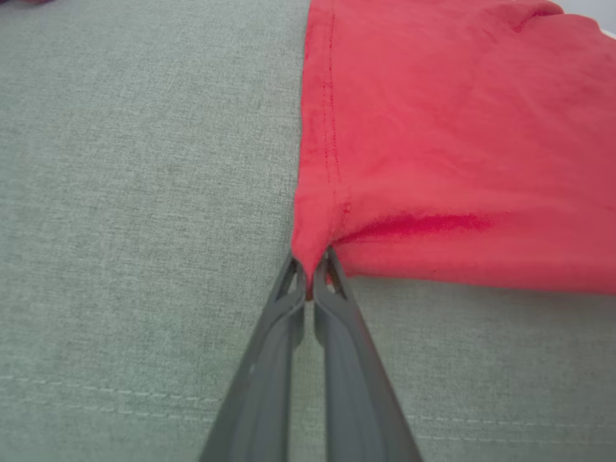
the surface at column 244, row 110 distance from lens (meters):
0.171
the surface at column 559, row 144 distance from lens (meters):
0.190
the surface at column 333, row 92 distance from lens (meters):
0.191
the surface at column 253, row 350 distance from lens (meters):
0.066
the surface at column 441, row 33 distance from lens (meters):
0.244
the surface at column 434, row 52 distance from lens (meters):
0.227
